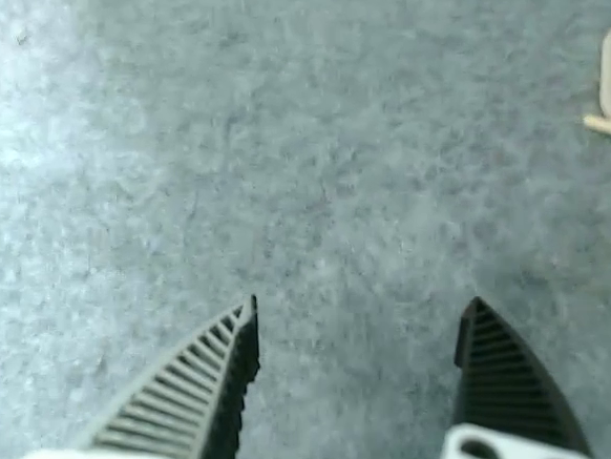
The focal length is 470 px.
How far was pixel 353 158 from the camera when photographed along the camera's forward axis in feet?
0.684

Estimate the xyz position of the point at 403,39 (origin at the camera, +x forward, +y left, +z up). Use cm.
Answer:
(22.7, -4.7, 9.1)

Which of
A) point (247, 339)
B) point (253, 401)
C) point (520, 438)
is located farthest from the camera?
point (253, 401)

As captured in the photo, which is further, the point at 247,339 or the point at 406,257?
the point at 406,257

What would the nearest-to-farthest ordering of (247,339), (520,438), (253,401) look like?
(520,438), (247,339), (253,401)

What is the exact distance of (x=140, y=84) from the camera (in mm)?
230

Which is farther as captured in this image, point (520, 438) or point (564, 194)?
point (564, 194)

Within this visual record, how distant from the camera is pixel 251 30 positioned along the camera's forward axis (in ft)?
0.775

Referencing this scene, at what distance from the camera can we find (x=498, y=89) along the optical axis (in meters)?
0.214

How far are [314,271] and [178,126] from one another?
9.4 centimetres

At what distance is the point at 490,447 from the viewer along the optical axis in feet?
0.239

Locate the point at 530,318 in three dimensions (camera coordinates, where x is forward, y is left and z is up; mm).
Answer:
(179, -85, -34)

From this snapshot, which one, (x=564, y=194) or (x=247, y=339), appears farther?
(x=564, y=194)

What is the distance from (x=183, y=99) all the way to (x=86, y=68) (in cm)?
5.4

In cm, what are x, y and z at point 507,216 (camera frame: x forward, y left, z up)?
(19.4, -8.3, 0.5)

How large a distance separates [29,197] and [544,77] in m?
0.237

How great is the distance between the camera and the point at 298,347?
18.3 centimetres

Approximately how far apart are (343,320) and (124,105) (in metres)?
0.145

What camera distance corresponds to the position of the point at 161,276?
197 mm

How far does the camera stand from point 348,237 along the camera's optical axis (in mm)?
196

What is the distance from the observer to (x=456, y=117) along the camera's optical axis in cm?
21.1

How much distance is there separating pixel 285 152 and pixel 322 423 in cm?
11.3
